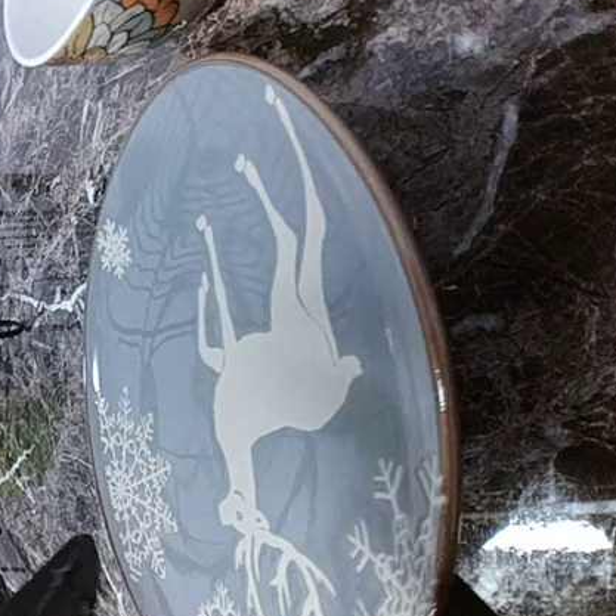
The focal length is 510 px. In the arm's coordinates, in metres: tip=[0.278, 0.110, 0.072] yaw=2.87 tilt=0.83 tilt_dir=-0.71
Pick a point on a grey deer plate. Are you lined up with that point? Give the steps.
Grey deer plate: pixel (248, 325)
Spot straight below the gripper: (403, 464)
Offset right in the image ~ -0.038 m
Offset up in the image ~ 0.040 m
Image right, in the arm's axes = (cos(yaw), sin(yaw)) = (cos(2.87), sin(2.87)) = (-0.963, 0.268)
Image up, in the arm's axes = (-sin(yaw), cos(yaw)) = (-0.268, -0.963)
Move = offset right * image right + offset up * image up = -0.038 * (-0.963, 0.268) + 0.040 * (-0.268, -0.963) = (0.026, -0.049) m
New position = tip + move = (0.278, 0.110) + (0.026, -0.049) = (0.304, 0.061) m
Distance to move = sqrt(0.026**2 + (-0.049)**2) = 0.055 m
Lined up (within 0.02 m)? 0.055 >= 0.02, so no
